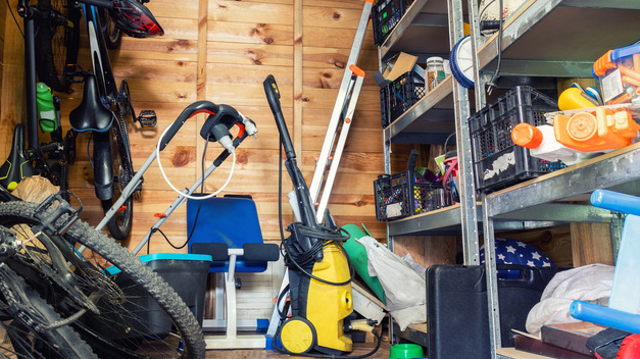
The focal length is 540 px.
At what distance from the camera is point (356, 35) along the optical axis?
2.83 meters

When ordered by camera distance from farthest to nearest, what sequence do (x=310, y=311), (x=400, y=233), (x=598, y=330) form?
1. (x=400, y=233)
2. (x=310, y=311)
3. (x=598, y=330)

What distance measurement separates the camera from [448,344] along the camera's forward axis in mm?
1565

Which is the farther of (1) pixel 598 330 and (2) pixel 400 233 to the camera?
(2) pixel 400 233

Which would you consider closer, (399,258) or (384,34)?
(399,258)

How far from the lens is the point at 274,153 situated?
9.86ft

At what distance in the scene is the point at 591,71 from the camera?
1.93 metres

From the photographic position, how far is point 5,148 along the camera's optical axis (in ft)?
8.87

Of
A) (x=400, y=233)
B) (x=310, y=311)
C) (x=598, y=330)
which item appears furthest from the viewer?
(x=400, y=233)

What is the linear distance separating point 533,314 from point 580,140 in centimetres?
63

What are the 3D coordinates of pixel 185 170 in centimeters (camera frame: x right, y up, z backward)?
(-73, 5, -291)

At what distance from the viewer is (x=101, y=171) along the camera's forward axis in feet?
8.32

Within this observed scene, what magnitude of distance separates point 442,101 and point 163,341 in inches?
56.6

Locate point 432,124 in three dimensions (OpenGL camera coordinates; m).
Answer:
(0.55, 0.27, -2.68)

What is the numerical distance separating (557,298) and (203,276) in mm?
1198

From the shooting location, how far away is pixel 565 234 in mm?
2239

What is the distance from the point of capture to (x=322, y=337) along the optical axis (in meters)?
2.08

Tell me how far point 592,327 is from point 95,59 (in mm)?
2281

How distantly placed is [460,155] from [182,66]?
1781 mm

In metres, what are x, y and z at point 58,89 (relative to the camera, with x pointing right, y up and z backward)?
(-1.36, 0.47, -2.74)

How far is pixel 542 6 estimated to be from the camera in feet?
4.75

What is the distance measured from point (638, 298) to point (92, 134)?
2.34 m
